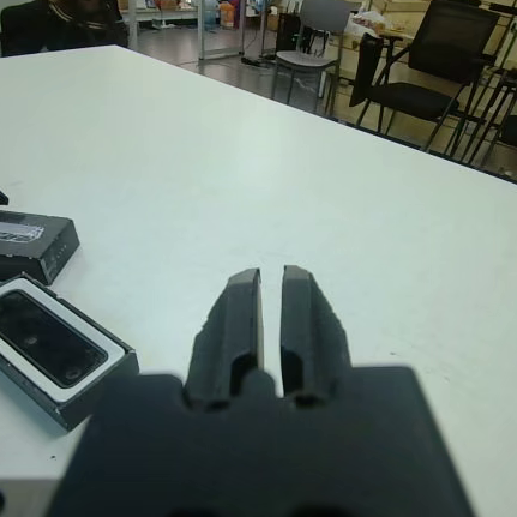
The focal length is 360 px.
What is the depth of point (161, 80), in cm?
69.1
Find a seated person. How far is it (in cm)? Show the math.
Position in the image: (67, 12)
Opposite edges: (0, 21), (118, 10)
Span in the image = sqrt((118 - 0)^2 + (21 - 10)^2) = 119 px
Actual span: about 59.5 cm
Depth = focal length * actual span / span in the image = 360 * 59.5 / 119 = 180.0 cm
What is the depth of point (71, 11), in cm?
176.9
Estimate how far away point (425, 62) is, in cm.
215.0
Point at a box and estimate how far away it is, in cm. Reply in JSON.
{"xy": [42, 342], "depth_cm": 20.5}
